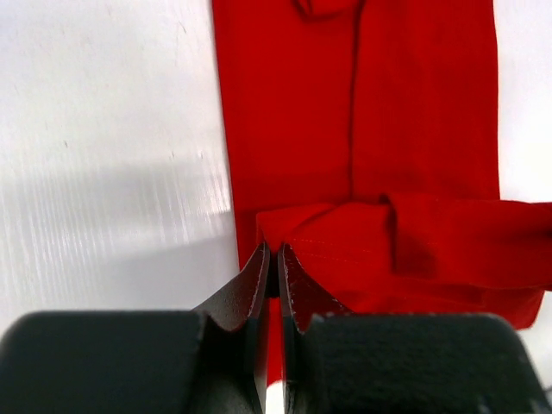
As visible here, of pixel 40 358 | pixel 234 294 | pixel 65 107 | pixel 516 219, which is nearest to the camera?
pixel 40 358

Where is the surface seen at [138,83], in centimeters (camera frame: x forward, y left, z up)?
(17.8, 7.0, 7.0)

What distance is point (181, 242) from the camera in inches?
7.29

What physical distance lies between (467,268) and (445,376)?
21.3 centimetres

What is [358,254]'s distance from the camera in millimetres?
193

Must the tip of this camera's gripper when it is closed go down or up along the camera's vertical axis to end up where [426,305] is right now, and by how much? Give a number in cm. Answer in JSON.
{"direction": "down", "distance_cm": 4.2}

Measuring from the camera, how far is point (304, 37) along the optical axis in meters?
0.19

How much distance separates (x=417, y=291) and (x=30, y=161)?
0.760 feet

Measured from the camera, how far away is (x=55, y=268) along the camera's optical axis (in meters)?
0.17

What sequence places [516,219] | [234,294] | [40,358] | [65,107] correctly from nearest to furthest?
[40,358] < [234,294] < [65,107] < [516,219]

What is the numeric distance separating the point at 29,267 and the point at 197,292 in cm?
8.3

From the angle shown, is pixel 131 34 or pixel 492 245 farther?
pixel 492 245

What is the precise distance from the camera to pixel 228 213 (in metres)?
0.19

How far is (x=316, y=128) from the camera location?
20.3 cm

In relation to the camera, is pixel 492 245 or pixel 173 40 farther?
pixel 492 245

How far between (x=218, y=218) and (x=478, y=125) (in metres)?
0.19

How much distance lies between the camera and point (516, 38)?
0.23m

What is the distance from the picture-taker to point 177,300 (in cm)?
18.5

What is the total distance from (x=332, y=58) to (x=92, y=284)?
186 mm

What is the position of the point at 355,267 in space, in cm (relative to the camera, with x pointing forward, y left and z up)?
(19.3, -4.9, -3.0)

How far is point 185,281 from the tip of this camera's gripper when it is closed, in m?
0.06

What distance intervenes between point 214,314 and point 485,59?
0.26m

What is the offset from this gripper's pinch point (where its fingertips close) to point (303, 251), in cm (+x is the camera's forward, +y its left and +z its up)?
(3.5, -1.9, -0.2)

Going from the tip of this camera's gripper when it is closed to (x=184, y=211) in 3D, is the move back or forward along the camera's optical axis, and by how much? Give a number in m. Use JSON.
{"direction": "forward", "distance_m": 0.036}

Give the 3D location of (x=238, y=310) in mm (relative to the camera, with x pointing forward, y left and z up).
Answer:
(78, 8, -22)

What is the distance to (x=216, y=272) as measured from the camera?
19.0 cm

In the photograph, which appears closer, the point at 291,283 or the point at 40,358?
the point at 40,358
